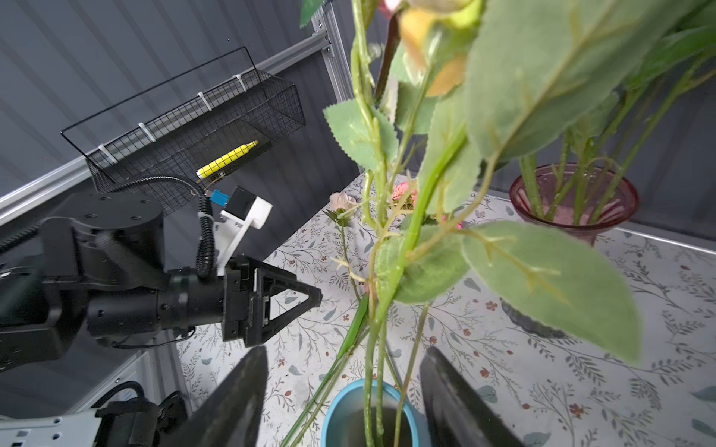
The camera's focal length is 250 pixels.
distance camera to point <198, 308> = 23.4 centimetres
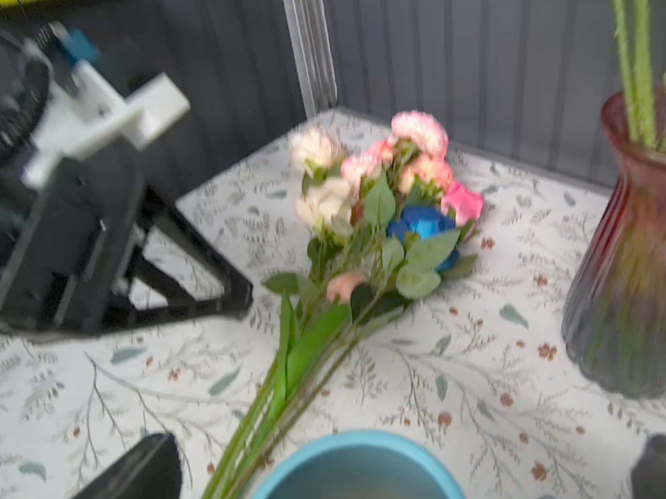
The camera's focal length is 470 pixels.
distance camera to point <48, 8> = 42.7 centimetres
